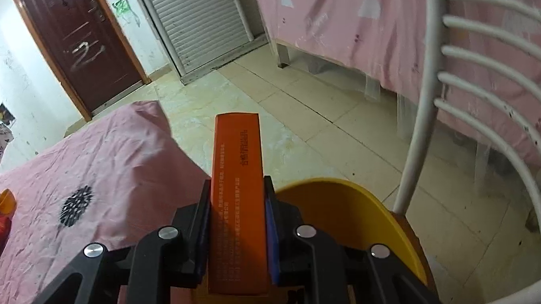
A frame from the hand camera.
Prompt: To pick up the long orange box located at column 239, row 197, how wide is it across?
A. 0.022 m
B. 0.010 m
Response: A

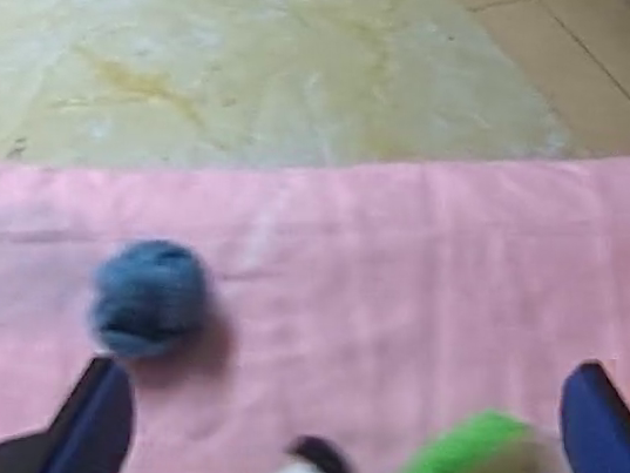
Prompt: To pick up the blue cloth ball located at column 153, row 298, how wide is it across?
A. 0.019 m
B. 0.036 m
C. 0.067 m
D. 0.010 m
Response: B

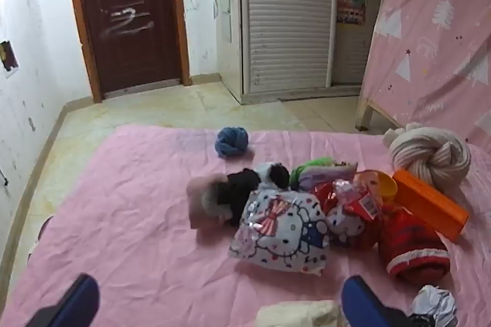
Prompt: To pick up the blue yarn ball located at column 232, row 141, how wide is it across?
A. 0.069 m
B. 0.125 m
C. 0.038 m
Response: C

